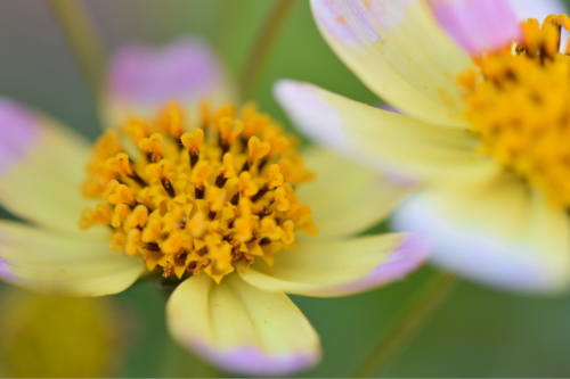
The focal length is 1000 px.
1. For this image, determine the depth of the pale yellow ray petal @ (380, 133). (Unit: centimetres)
about 6.1 cm
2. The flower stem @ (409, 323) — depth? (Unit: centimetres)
about 6.5 cm
